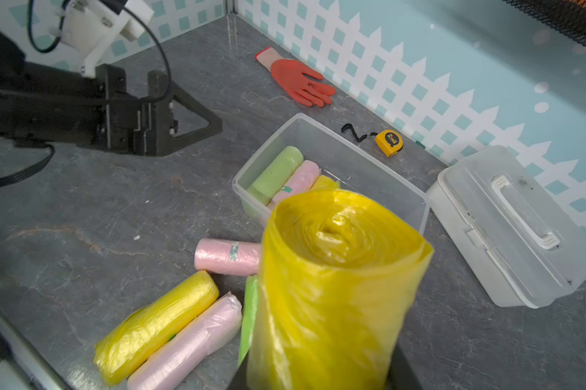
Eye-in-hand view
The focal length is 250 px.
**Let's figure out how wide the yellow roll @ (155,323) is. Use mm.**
53mm

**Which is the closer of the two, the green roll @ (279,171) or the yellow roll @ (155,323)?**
the yellow roll

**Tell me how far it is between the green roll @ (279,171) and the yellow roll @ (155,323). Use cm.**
27.2cm

